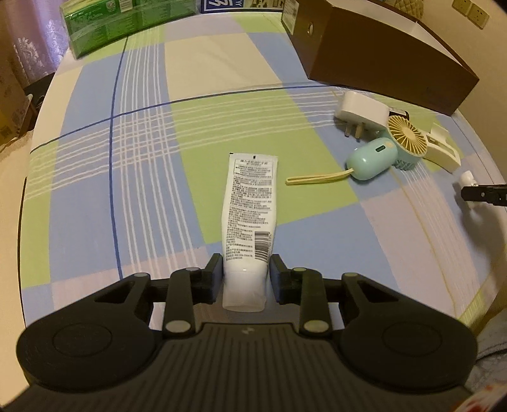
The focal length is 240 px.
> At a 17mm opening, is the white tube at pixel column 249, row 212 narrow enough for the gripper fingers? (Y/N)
N
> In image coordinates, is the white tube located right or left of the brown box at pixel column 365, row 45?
Left
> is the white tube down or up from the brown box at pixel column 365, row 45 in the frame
Down
